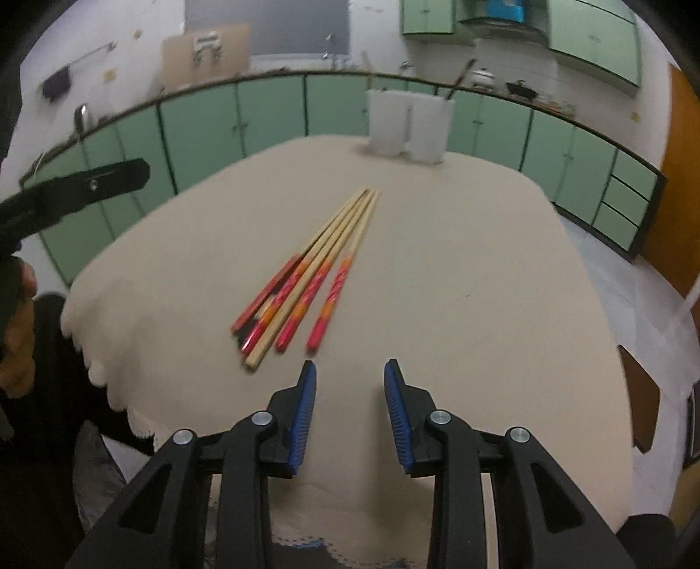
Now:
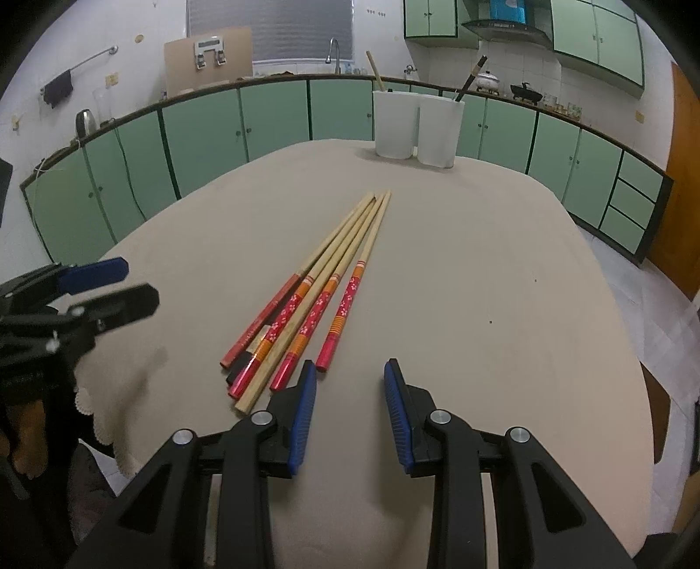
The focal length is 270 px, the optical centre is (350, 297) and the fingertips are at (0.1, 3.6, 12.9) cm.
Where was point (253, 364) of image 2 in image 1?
[260, 328]
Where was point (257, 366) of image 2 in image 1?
[263, 329]
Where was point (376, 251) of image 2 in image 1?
[366, 241]
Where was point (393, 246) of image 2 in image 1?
[382, 236]
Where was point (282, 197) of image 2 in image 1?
[280, 191]
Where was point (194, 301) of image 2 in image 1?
[203, 281]
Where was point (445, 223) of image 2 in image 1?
[431, 216]
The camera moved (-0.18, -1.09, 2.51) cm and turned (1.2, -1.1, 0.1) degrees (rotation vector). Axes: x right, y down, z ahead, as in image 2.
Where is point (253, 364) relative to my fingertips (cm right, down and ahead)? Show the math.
In image 1: (260, 328)
Lens distortion: too large to triangulate
Depth by eye ≈ 12.8 cm
Right of the camera ≈ -4.9 cm
Down from the camera ≈ 3.4 cm
Offset = (right, down, depth) - fingertips = (-4.9, 3.4, 12.8) - (0.1, 3.6, 12.9) = (-5.0, -0.2, -0.1) cm
Between the fingers? no
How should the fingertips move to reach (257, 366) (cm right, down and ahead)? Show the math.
In image 1: (263, 329)
Lens distortion: too large to triangulate
Depth by eye ≈ 12.9 cm
Right of the camera ≈ -4.8 cm
Down from the camera ≈ 3.5 cm
Offset = (right, down, depth) - fingertips = (-4.8, 3.5, 12.9) - (0.1, 3.6, 12.9) = (-4.9, -0.1, 0.0) cm
Between the fingers? maybe
